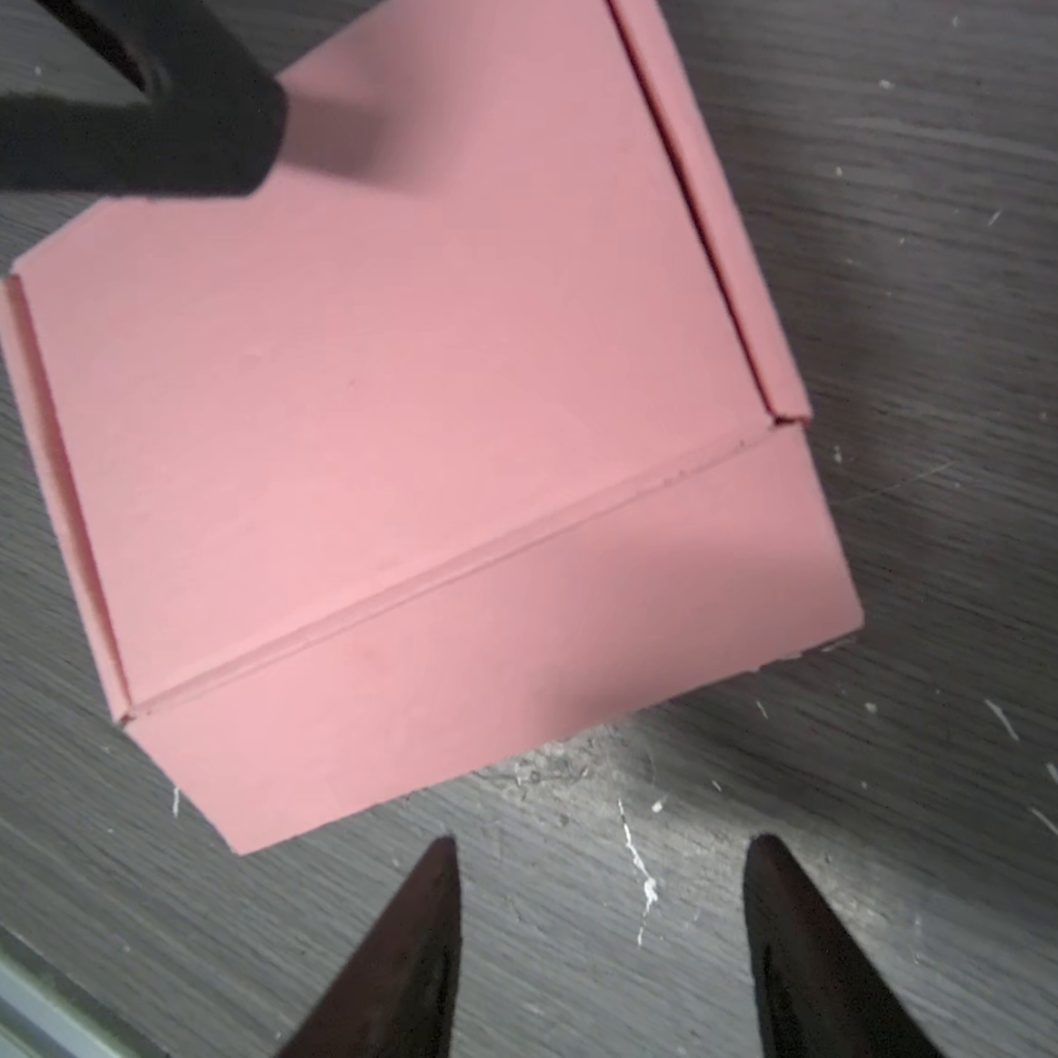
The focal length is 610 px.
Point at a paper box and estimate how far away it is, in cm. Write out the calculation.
Location: (413, 401)
Endpoints: (52, 515), (754, 259)
Span in the image = √((754 - 52)² + (515 - 259)²) = 747 px
Physical span ≈ 14.9 cm
Distance from the camera = focal length × physical span / span in the image = 610 × 14.9 / 747 = 12.2 cm
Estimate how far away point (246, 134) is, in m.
0.088
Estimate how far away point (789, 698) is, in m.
0.138
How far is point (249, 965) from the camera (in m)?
0.173
